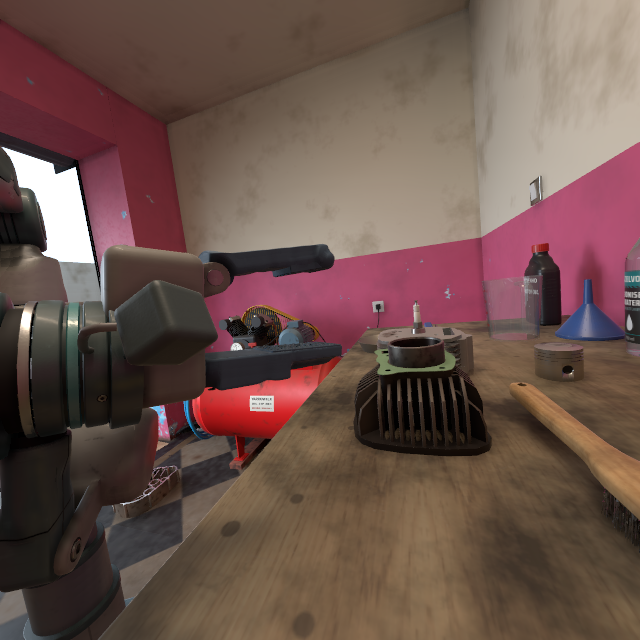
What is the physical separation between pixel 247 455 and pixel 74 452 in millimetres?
1912

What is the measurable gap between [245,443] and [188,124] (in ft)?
8.916

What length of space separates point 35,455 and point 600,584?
0.926 feet

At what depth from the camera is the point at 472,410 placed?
0.270m

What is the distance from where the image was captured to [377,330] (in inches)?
40.32

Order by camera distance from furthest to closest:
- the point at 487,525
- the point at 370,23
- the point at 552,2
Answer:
the point at 370,23 → the point at 552,2 → the point at 487,525

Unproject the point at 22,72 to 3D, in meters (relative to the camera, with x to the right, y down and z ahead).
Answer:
(-1.660, -1.381, 1.550)

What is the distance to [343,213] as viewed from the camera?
2.119 metres

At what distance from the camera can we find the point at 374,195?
6.673 ft

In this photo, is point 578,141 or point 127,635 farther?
point 578,141

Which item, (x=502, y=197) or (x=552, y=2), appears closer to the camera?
(x=552, y=2)

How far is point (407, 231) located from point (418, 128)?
67.7 cm

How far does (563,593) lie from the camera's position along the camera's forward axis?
14.2cm

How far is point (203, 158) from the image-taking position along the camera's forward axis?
2419 millimetres

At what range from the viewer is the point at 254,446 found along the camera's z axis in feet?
6.460

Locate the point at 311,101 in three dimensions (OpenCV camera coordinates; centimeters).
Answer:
(-6.4, -163.7, 208.1)

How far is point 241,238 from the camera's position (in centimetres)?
241.0

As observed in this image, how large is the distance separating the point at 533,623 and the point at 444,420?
0.140m

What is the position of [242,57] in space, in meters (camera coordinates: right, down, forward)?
(-0.527, -1.785, 1.889)

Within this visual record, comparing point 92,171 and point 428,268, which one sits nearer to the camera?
point 428,268

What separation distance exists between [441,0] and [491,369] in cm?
235.7

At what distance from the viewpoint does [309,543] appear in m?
0.187

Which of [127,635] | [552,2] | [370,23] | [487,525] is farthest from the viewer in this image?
[370,23]
